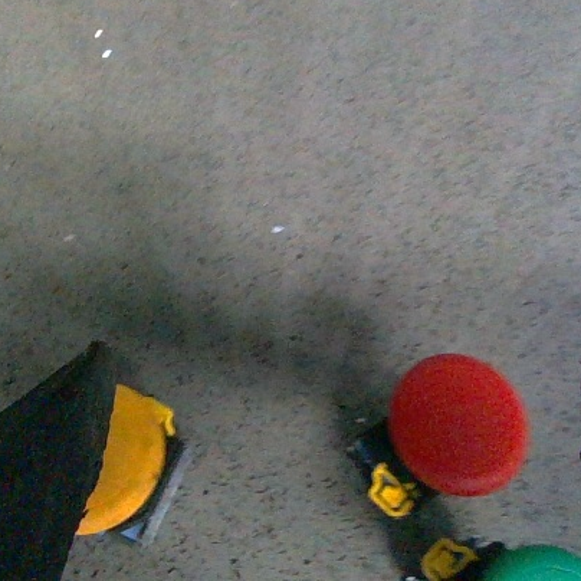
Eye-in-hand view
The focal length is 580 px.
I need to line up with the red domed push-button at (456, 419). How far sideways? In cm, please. right: 3.6 centimeters
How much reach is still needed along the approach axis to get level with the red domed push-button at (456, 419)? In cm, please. 3.3 centimeters
